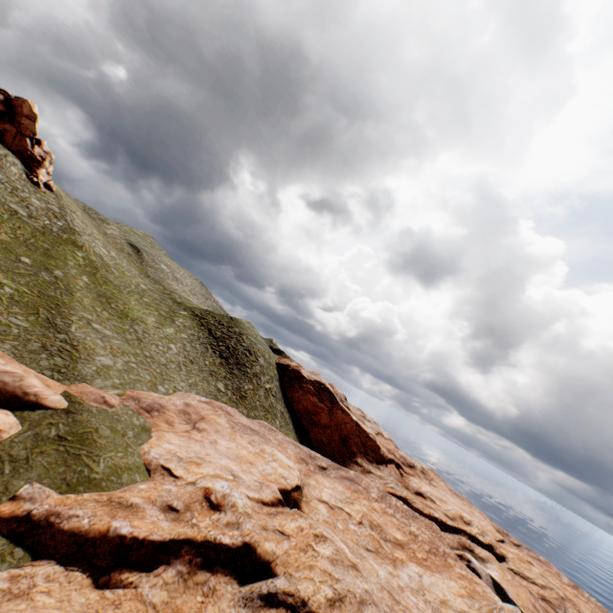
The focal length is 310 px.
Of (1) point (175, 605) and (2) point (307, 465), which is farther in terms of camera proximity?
(2) point (307, 465)

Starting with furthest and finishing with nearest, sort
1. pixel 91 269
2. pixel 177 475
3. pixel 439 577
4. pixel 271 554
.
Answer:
1. pixel 91 269
2. pixel 439 577
3. pixel 177 475
4. pixel 271 554

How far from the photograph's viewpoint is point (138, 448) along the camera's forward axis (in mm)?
20906

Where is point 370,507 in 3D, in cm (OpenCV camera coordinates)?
(658, 2074, 3167)

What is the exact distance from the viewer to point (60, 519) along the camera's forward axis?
46.4 feet

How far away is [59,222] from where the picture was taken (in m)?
40.0

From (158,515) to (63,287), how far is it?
81.5ft

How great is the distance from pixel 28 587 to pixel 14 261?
90.4 ft

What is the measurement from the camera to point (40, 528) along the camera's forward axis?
44.9ft

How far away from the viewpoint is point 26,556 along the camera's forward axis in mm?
12930

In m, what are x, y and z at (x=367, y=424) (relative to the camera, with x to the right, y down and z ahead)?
(13.85, 26.94, 69.81)

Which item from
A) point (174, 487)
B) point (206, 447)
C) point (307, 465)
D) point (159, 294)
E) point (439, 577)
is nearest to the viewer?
point (174, 487)

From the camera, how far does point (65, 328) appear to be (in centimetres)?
2584

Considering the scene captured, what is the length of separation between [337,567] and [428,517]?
32917 millimetres

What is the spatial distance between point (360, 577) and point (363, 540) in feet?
32.8

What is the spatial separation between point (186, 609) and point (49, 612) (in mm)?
5017

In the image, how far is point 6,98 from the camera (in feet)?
138

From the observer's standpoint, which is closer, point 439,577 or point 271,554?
point 271,554

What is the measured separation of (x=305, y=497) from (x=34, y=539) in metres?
19.5

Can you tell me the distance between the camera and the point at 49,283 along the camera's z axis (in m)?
29.2

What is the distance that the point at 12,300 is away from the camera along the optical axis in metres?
24.4

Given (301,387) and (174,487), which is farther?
(301,387)

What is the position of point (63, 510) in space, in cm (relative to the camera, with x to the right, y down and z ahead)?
(-1147, 966, 1448)
